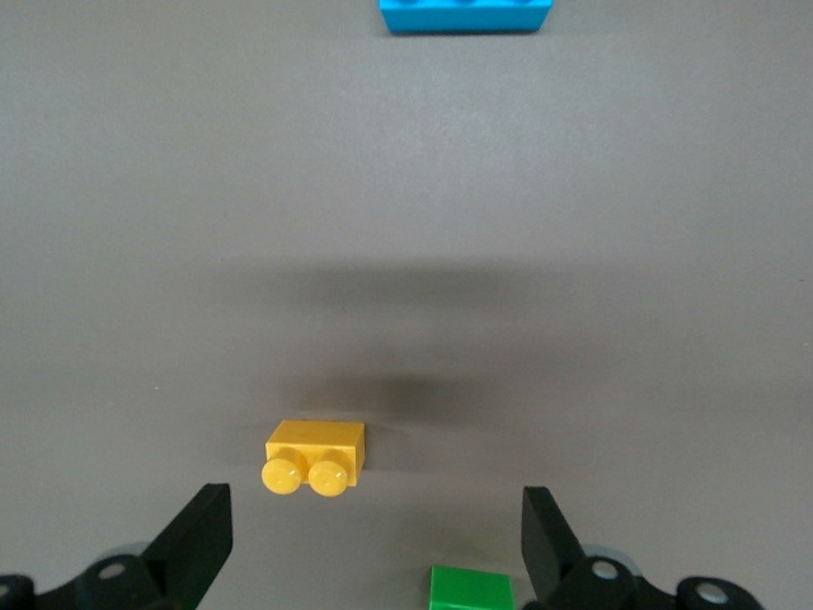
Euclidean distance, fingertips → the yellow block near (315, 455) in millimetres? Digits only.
181
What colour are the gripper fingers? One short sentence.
The gripper fingers are black.
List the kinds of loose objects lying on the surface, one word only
Blocks
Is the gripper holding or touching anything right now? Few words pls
Not holding anything visible
